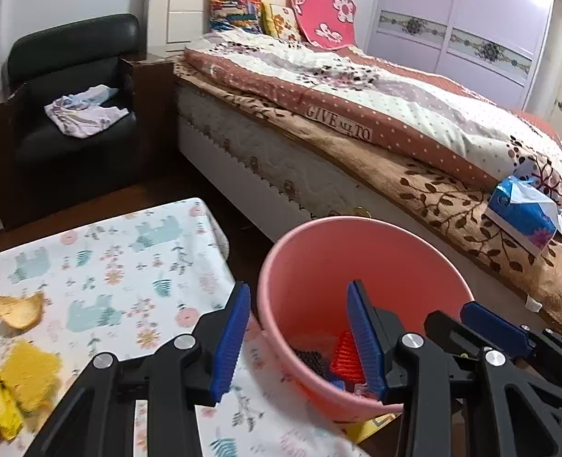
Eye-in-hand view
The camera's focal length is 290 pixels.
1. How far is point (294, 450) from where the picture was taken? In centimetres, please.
16.3 cm
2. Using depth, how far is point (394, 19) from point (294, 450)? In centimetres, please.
330.6 cm
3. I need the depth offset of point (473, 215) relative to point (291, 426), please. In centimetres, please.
23.9 cm
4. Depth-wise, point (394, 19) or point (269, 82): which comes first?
point (269, 82)
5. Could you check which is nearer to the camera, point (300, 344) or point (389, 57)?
point (300, 344)
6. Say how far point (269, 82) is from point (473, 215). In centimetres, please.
63.5 cm
